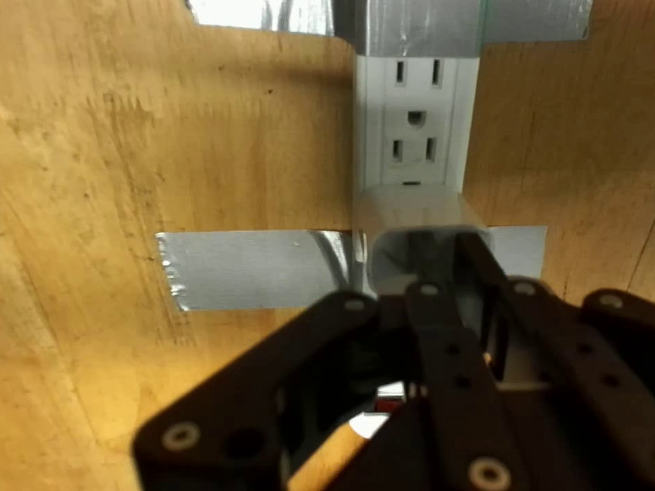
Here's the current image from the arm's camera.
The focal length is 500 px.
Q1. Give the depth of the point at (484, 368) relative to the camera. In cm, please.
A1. roughly 8.9 cm

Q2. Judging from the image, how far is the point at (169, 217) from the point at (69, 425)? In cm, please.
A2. roughly 16.5 cm

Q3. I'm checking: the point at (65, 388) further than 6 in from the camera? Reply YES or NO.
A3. YES

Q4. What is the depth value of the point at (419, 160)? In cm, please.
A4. roughly 19.4 cm

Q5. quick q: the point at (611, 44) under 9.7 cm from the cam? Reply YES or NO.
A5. NO

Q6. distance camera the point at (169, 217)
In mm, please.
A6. roughly 240 mm

